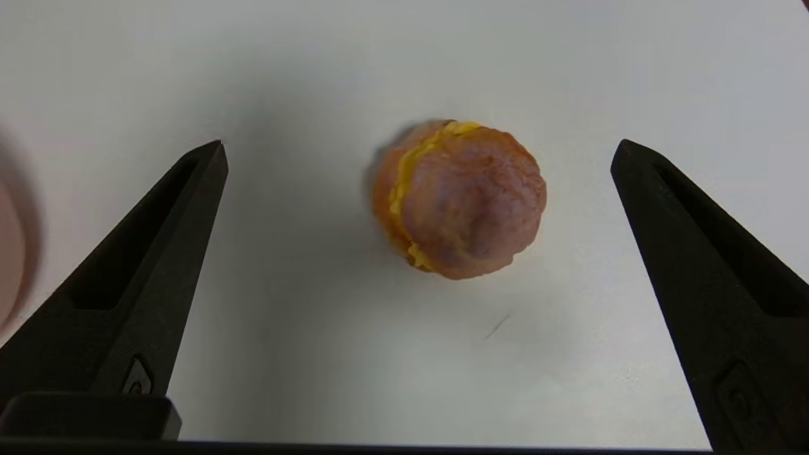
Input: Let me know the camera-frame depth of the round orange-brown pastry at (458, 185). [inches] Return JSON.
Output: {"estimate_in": 8.1}
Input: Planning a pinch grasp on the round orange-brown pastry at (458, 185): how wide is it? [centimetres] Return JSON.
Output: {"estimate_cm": 7.5}
